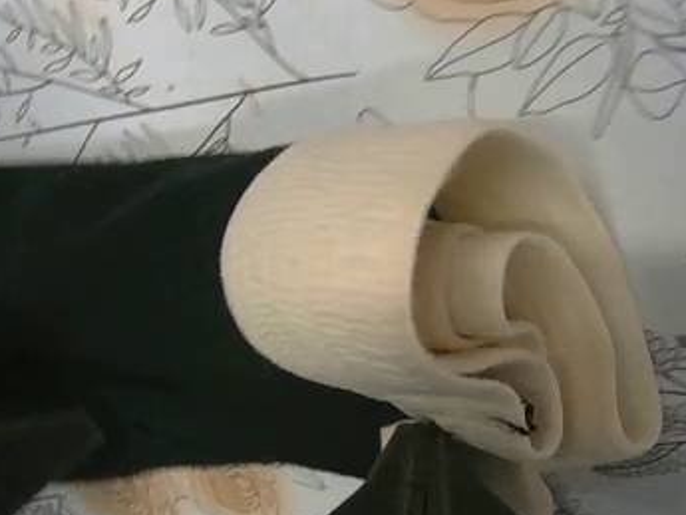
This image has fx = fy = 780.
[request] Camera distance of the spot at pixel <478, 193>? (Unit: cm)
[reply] 12.0 centimetres.
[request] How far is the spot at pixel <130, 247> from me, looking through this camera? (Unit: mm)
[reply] 170 millimetres.
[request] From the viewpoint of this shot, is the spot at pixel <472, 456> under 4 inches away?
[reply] No.
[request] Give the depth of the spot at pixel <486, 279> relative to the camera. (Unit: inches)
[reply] 4.5 inches.
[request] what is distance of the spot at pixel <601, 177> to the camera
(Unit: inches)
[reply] 4.8 inches.
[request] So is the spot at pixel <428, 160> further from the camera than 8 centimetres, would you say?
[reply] Yes.
